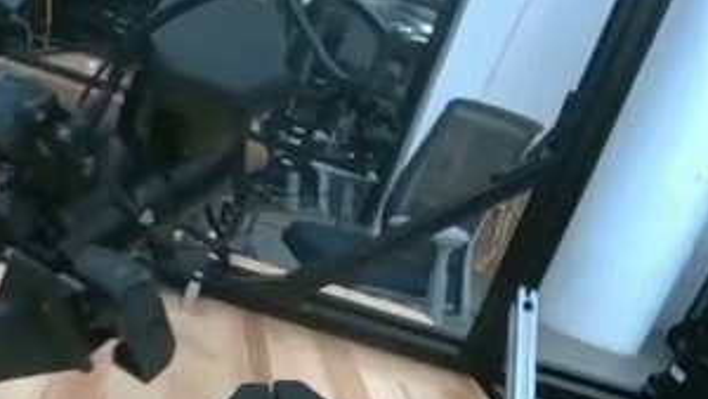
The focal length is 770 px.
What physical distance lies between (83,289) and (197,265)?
0.45 m

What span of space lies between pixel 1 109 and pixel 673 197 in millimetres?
3888

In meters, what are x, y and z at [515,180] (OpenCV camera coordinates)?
(0.148, -0.016, 0.772)

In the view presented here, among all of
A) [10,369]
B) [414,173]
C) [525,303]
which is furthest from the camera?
[414,173]

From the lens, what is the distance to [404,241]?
0.78m

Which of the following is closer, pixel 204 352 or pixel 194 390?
pixel 194 390

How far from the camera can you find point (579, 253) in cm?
389.7

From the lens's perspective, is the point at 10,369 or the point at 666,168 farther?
the point at 666,168

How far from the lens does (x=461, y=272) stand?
2.21 m

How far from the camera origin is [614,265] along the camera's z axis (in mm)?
3890

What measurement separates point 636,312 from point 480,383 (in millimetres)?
3345

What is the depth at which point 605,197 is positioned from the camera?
12.705 feet

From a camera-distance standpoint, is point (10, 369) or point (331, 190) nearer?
point (10, 369)

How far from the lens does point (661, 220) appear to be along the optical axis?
387.1 centimetres

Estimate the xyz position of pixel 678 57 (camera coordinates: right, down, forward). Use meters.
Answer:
(1.424, -0.620, 3.835)

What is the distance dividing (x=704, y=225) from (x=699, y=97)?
586mm

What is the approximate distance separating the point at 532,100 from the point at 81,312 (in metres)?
3.67

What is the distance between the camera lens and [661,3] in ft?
2.48

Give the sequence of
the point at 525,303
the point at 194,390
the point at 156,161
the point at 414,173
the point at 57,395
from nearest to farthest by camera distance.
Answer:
the point at 156,161 < the point at 57,395 < the point at 194,390 < the point at 525,303 < the point at 414,173

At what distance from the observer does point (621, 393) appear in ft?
2.81

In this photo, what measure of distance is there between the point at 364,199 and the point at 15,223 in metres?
2.57

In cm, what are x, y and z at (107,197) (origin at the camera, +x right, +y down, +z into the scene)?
(-11.5, -0.2, 34.5)

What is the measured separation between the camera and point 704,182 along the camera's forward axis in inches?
151.80
